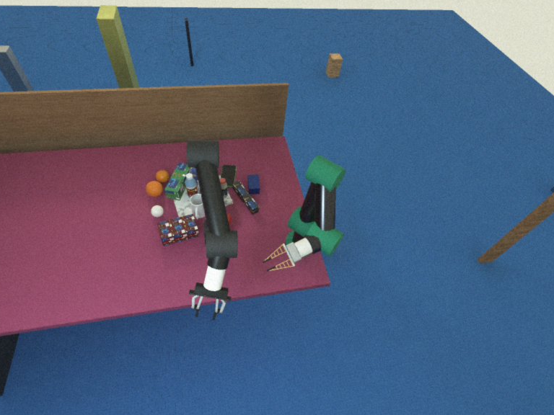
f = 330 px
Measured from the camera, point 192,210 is 5 feet away.
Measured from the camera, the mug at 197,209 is 5 feet away.
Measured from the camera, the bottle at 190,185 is 5 feet away.
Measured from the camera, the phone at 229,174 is 6 feet away.
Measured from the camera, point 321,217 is 4 feet away.
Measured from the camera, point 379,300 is 8 feet away.
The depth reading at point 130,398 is 6 feet.
